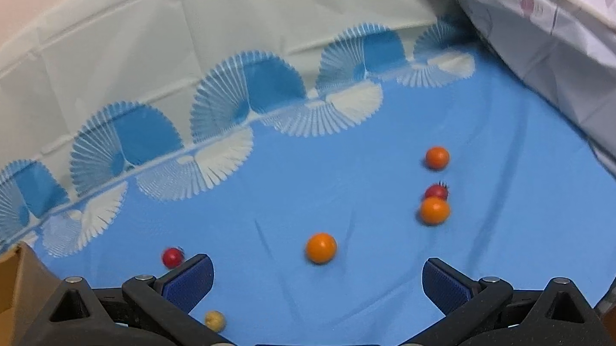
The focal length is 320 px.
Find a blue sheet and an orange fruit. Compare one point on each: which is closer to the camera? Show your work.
Blue sheet: at (364, 162), depth ~ 52.8 cm
Orange fruit: at (321, 247), depth ~ 38.6 cm
Compare the depths: 38.6 < 52.8
Closer to the camera: orange fruit
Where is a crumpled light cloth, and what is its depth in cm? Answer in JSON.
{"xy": [557, 23], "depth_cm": 44.4}
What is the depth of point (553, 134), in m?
0.484
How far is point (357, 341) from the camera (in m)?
0.305
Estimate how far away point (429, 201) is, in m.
0.406
